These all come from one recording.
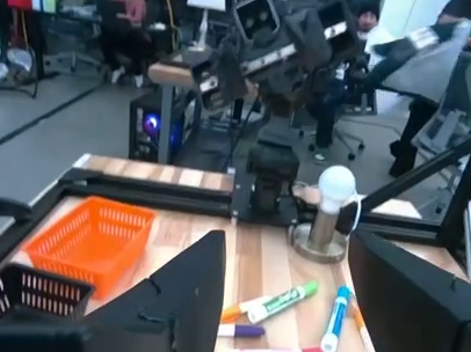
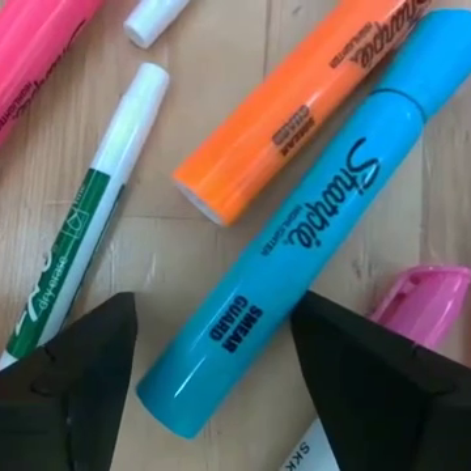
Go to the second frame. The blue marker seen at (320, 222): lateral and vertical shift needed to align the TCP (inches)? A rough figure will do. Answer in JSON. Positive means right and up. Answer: {"right_in": 1, "up_in": 1}
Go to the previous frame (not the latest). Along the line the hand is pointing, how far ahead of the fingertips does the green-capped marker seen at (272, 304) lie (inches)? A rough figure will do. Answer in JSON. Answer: {"answer_in": 12}
